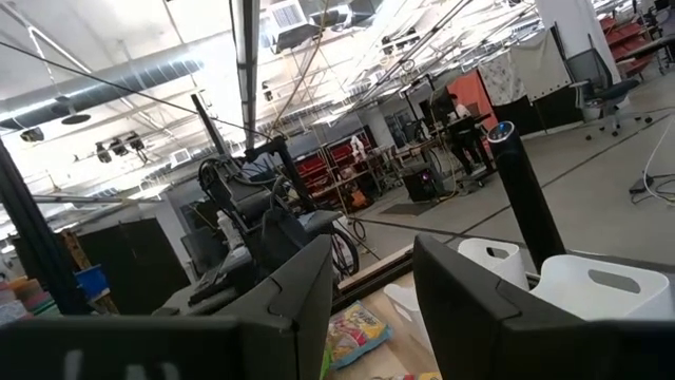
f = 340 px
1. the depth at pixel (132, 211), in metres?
I'd say 4.999 m.
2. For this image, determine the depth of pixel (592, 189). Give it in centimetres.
Somewhere near 315.3 cm.
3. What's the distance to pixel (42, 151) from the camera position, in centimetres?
Its depth is about 424.1 cm.
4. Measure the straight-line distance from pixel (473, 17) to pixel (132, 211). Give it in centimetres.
roughly 611.4 cm
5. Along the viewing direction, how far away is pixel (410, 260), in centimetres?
Approximately 85.8 cm.
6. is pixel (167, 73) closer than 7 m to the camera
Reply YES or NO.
YES
